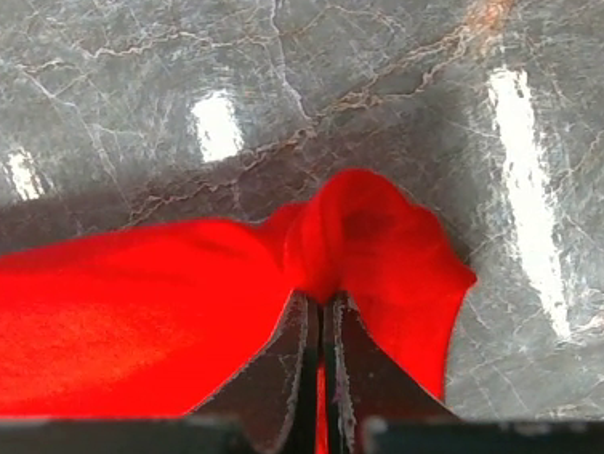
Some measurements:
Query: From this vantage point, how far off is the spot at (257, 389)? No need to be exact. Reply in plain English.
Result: It's about 88mm away.
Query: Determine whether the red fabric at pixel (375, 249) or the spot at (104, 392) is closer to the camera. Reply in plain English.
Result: The red fabric at pixel (375, 249) is closest.
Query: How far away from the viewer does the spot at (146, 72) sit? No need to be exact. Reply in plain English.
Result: That's 201mm.
